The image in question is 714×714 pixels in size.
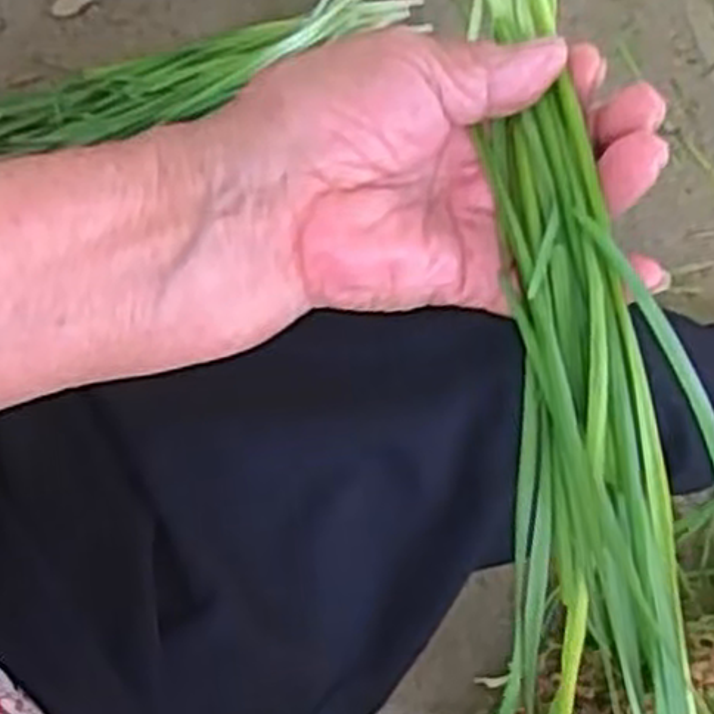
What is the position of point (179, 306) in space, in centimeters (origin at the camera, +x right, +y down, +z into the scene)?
(-5.0, -1.3, 31.9)

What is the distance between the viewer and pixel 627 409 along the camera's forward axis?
0.330 m

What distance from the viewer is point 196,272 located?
318mm

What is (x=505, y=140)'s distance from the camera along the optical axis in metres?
0.359

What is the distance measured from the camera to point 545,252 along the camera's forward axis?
332mm

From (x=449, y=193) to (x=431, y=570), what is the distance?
175 mm

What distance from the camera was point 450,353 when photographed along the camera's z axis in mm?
441

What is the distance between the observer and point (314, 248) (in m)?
0.320

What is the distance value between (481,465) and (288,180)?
18.3cm

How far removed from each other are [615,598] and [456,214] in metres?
0.131

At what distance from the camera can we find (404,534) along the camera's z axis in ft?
1.480

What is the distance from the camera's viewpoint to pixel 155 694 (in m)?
0.381

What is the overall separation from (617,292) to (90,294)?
0.501 feet

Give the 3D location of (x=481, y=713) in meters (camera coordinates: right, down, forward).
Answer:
(0.091, 0.259, 0.768)

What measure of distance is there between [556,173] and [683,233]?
0.622 metres

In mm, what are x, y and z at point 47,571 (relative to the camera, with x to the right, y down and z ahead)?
(-108, 75, 384)

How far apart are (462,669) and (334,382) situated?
0.429 meters

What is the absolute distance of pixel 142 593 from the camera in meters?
0.388
